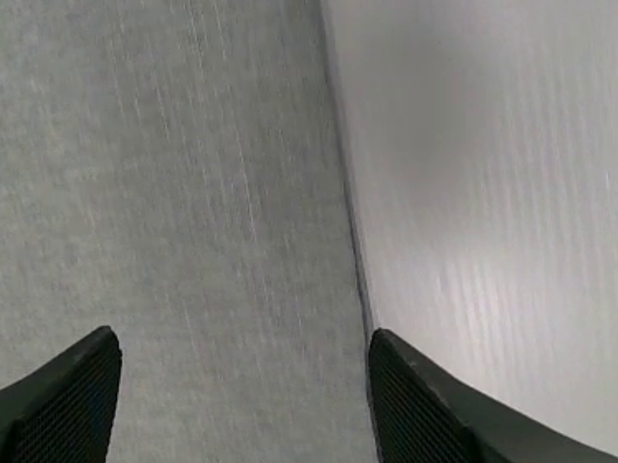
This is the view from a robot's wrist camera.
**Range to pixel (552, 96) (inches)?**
7.1 in

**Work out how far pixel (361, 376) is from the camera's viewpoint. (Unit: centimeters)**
22.4 cm

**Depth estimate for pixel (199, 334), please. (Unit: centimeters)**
23.9 cm

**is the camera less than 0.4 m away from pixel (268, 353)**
yes

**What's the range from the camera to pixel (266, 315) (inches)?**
9.0 in

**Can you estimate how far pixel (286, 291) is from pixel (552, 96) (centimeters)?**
10.1 cm

